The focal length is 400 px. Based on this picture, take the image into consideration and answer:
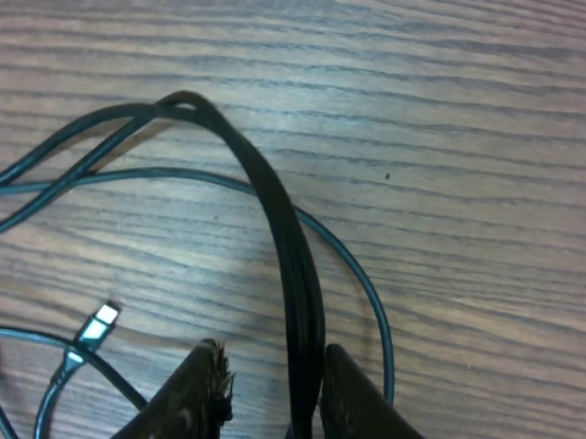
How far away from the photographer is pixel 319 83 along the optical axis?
173mm

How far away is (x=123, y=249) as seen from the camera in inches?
6.91

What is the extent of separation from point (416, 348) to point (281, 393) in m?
0.066

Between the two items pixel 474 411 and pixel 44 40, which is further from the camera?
pixel 474 411

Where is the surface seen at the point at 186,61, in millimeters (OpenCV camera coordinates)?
(-46, -69, 170)

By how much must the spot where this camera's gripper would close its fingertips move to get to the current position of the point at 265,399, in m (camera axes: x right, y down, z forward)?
(-0.009, 0.050, 0.089)

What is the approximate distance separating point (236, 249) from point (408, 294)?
0.265ft

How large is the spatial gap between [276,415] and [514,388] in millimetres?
112

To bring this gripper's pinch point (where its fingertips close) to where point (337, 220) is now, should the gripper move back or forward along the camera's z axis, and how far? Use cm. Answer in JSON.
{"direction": "forward", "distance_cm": 8.3}

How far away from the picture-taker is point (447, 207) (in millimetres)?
180

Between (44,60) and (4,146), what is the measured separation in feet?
0.138

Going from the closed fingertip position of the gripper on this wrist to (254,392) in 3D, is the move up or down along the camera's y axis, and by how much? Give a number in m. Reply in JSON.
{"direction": "down", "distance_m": 0.046}

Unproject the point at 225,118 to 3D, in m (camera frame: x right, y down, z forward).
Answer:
(-0.030, -0.044, 0.172)

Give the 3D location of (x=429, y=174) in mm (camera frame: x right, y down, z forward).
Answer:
(60, -20, 178)

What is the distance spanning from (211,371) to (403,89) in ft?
0.473

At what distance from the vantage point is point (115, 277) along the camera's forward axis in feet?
0.579

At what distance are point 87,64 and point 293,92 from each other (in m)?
0.090

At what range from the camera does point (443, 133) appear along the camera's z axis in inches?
6.96

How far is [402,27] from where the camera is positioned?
172 millimetres

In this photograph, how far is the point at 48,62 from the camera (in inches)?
6.58

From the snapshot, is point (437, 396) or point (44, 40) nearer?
point (44, 40)

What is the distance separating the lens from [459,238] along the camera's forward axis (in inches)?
7.13

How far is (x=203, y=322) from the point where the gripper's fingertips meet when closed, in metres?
0.094

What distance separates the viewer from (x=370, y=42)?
17.2cm

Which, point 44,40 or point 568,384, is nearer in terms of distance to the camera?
point 44,40
